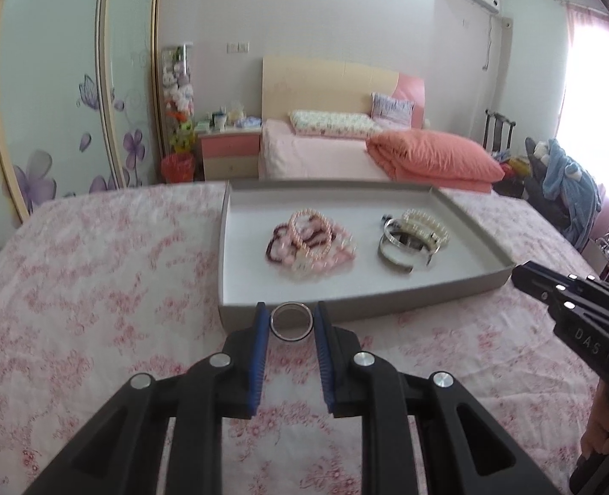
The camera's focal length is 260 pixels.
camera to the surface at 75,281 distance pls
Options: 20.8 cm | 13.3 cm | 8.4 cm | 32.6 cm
20.8 cm
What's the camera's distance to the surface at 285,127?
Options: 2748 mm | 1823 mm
1823 mm
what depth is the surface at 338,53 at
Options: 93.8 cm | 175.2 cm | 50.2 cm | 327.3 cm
175.2 cm
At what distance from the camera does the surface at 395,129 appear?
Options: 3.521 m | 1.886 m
1.886 m
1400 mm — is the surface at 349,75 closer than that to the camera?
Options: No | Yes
No
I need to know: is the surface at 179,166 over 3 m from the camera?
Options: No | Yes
No
